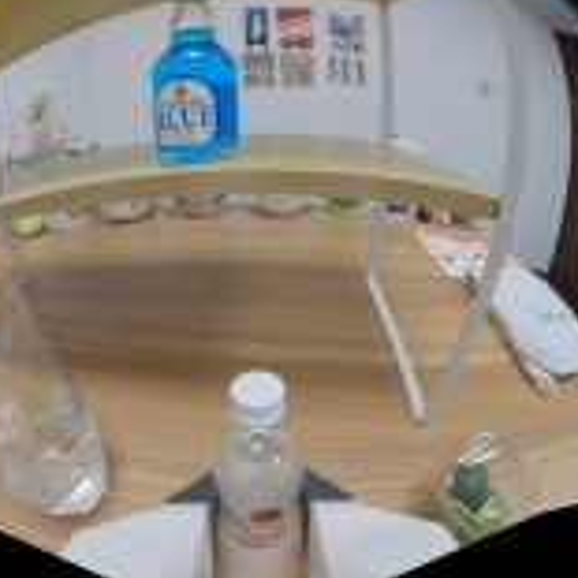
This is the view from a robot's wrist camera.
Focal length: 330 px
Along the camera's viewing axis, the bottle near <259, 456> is 0.09 metres out.
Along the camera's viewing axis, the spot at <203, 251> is 0.43 metres out.
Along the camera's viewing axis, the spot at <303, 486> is 0.11 metres out.
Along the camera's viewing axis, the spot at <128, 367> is 0.24 metres out.
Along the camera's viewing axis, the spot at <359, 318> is 0.31 metres out.
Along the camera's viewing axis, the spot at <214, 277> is 0.37 metres out.
